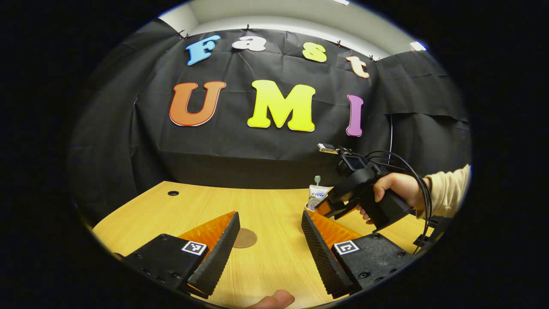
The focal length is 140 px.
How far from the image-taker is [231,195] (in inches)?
21.74

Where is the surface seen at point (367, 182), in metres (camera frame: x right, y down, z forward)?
(0.152, 0.047, 0.183)

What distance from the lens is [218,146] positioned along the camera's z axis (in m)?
0.586

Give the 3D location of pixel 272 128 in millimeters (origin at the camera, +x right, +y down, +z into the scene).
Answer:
(-6, -154, 642)

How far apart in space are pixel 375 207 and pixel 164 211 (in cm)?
56.0

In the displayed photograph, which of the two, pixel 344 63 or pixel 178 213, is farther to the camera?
pixel 344 63

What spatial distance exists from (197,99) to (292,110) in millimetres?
481

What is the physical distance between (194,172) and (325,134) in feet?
2.295

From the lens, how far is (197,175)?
58.7 centimetres

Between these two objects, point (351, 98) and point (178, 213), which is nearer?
point (178, 213)

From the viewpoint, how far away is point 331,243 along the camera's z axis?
8.0cm

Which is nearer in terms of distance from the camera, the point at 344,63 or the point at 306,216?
the point at 306,216

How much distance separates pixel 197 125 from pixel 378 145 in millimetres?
1110

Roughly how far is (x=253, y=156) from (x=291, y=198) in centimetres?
27.5

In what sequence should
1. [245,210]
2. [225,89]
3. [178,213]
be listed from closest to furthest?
[178,213], [245,210], [225,89]

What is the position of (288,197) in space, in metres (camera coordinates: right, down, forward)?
(0.069, 0.206, 0.599)

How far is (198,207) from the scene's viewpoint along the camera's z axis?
39.8 cm

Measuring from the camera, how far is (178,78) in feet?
1.612

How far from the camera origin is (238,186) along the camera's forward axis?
645 mm

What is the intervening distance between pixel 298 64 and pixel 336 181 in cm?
84.8

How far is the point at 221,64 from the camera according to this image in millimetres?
554

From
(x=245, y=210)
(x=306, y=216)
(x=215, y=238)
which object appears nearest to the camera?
(x=215, y=238)

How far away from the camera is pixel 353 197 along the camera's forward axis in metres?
0.216
